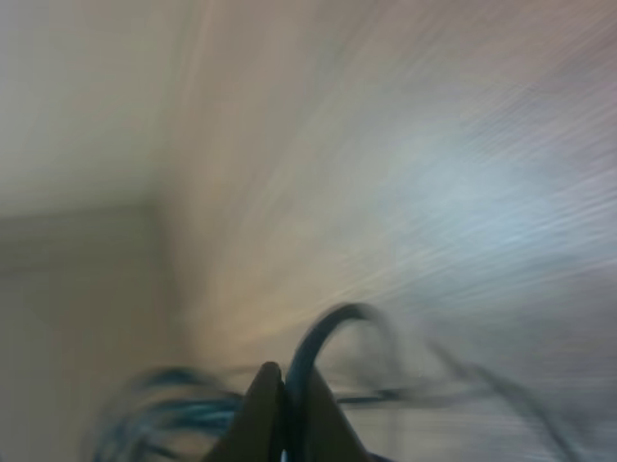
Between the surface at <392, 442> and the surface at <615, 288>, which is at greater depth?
surface at <392, 442>
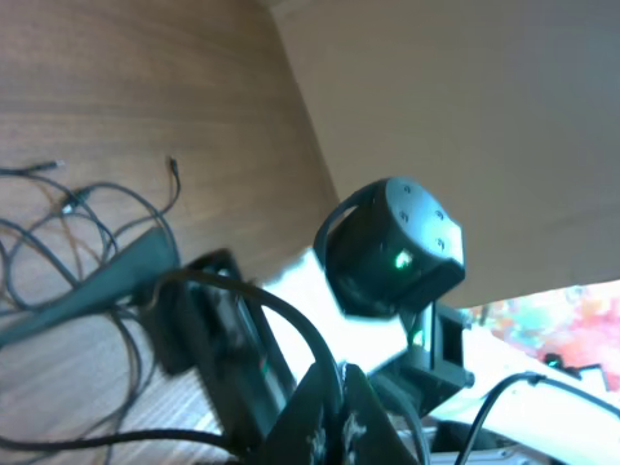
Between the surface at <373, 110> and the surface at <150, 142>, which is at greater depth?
surface at <373, 110>
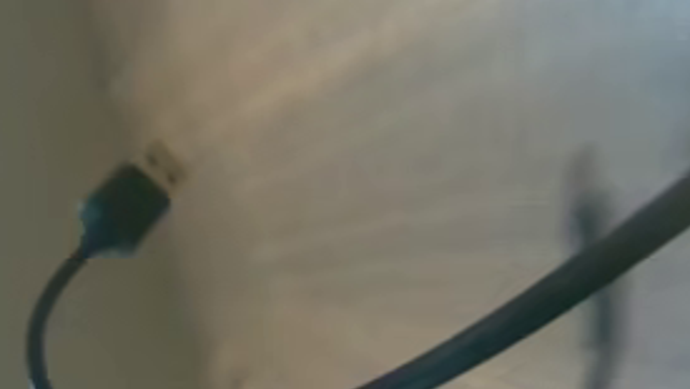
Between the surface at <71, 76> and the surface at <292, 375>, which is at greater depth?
surface at <71, 76>
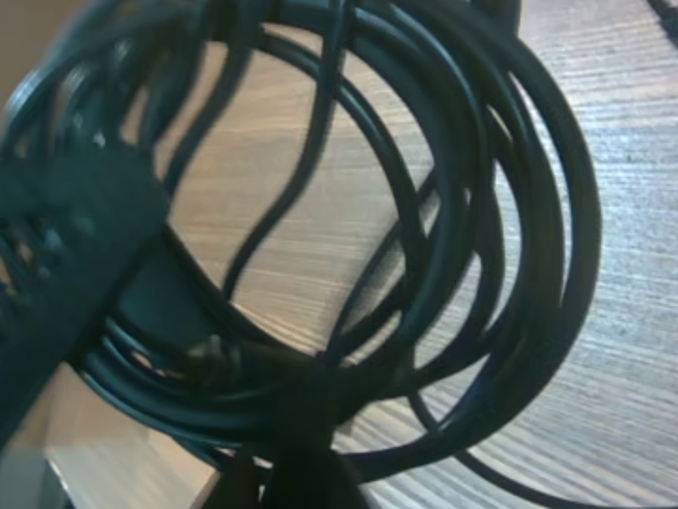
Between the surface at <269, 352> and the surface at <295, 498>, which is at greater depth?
surface at <269, 352>
